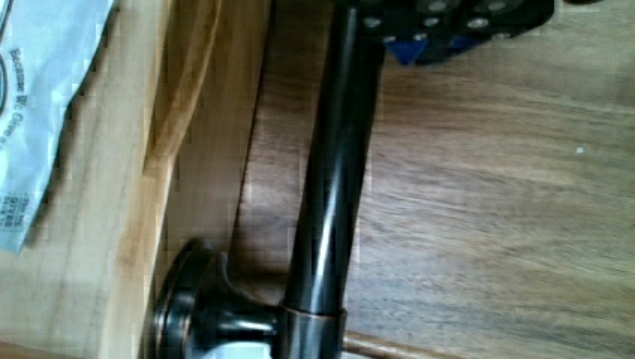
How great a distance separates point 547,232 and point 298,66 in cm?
15.0

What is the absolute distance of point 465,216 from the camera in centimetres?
23.1

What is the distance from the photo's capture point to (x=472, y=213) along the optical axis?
0.231m

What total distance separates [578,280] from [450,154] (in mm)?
86

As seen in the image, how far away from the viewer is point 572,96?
0.756ft

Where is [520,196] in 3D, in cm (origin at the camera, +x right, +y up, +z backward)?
(9.7, -1.1, -23.0)

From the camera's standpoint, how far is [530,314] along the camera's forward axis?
0.741ft

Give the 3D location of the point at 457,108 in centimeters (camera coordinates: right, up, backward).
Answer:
(6.7, 3.4, -23.5)

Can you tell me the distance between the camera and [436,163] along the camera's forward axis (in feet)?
0.767

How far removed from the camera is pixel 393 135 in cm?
23.6

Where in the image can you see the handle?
(330, 186)

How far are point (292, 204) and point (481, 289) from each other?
0.103m

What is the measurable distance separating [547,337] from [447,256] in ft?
0.199

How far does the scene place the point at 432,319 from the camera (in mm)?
229

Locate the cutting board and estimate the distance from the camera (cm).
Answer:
(508, 208), 23.0 cm

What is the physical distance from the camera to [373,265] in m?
0.233
